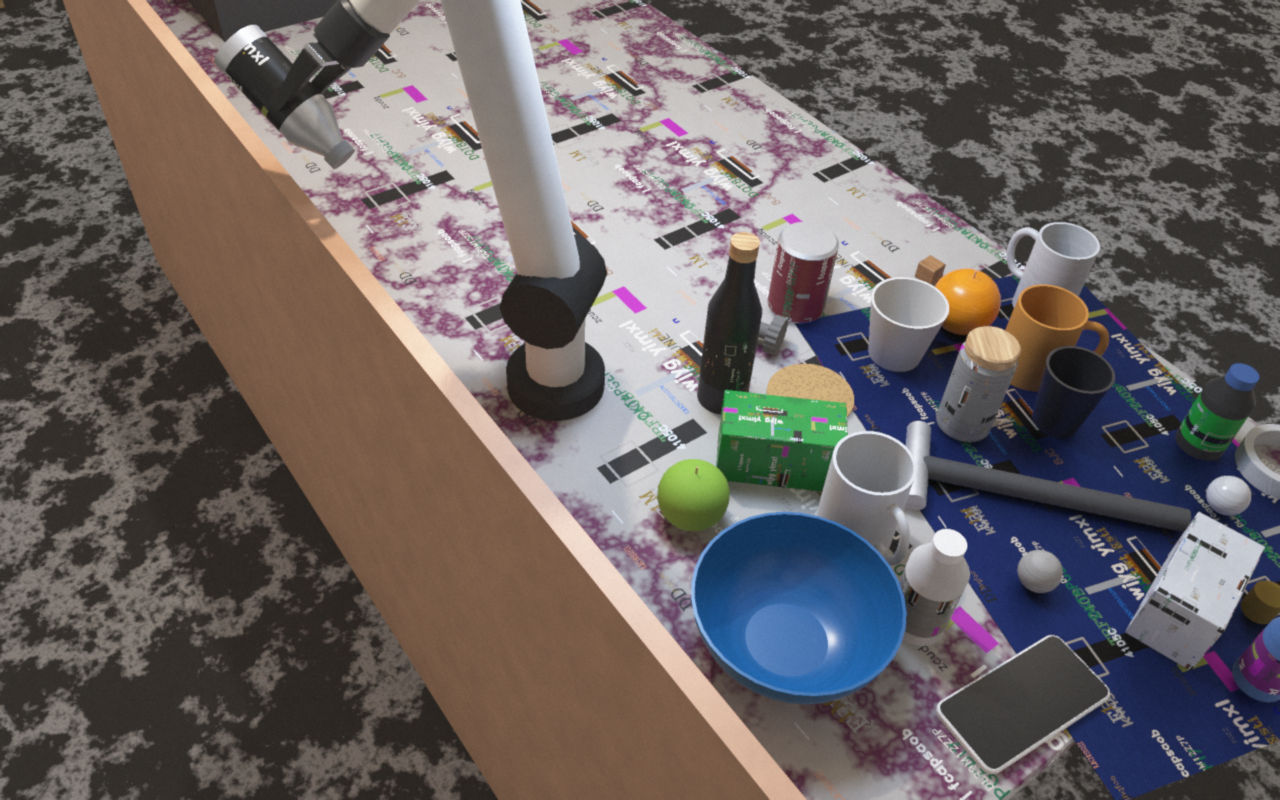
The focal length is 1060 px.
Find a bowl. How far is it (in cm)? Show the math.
Location: (797, 607)
Edges: (693, 608), (905, 608)
Size in pixels = 905 - 693 = 212 px
Real size ≈ 19.7 cm
Depth = focal length · real size / size in pixels = 1060 · 19.7 / 212 = 98.5 cm
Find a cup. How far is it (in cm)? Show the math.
Location: (1066, 402)
Edges: (1036, 426), (1094, 352)
Size in pixels = √((1094 - 1036)² + (426 - 352)²) = 94 px
Real size ≈ 10.5 cm
Depth = focal length · real size / size in pixels = 1060 · 10.5 / 94 = 118.4 cm
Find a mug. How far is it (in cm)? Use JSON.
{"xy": [1053, 263], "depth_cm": 130.7}
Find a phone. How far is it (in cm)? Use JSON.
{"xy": [1022, 703], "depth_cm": 99.0}
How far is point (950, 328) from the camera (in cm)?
132.7
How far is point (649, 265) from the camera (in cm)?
142.1
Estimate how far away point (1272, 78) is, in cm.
312.0
